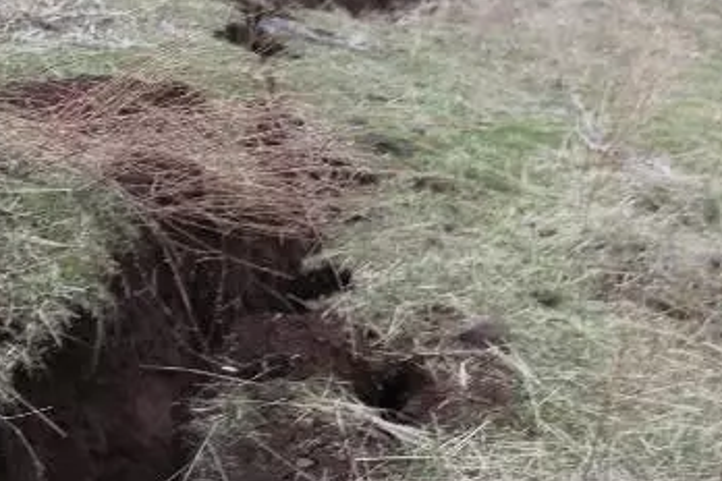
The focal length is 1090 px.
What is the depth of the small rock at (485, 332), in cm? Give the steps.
Endpoints: (454, 338), (508, 333)
Physical size: about 12.0 cm
Size in pixels = sqrt((508 - 454)^2 + (338 - 333)^2) = 54 px
Depth = focal length * physical size / size in pixels = 1090 * 12.0 / 54 = 242.2 cm
